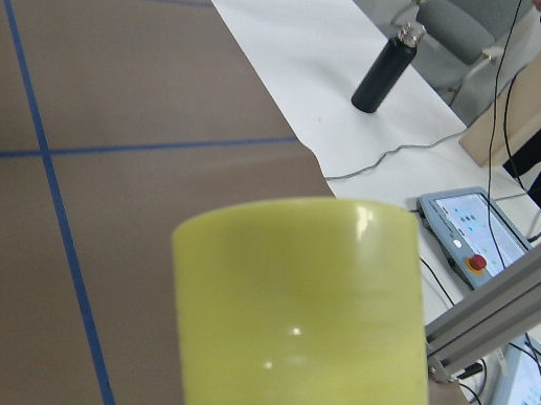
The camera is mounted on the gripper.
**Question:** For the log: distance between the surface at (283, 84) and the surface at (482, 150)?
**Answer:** 52 cm

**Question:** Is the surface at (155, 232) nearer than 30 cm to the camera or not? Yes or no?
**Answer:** no

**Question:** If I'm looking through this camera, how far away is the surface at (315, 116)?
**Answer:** 107 cm

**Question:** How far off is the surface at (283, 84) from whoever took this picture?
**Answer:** 111 cm

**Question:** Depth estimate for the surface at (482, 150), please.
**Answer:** 119 cm

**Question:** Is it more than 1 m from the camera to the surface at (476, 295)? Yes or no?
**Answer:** no

